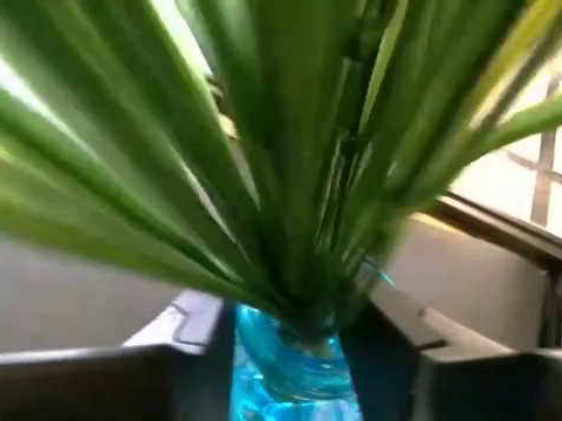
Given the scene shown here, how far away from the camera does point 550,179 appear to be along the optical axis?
1.736 m

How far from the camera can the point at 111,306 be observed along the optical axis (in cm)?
22.4

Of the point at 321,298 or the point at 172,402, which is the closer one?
the point at 172,402

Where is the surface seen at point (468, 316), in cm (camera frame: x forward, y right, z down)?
(26.1, 12.6, 7.1)

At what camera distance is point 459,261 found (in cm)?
28.6

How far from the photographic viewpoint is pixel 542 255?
11.25 inches

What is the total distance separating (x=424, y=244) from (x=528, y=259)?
0.080 metres

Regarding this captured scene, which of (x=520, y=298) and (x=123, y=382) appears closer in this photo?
(x=123, y=382)

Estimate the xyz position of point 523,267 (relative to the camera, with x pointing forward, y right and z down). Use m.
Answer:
(0.290, 0.180, 0.042)

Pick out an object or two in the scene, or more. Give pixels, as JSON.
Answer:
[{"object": "green stems", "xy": [290, 176]}]

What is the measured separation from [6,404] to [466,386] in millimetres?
54

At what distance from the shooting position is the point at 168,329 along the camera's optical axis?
64 mm

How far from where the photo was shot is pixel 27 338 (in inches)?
8.10

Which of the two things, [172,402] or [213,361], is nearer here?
[172,402]

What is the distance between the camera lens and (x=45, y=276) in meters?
0.226

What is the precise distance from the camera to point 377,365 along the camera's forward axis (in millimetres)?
77

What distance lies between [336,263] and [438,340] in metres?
0.023

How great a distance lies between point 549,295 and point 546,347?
0.043 metres
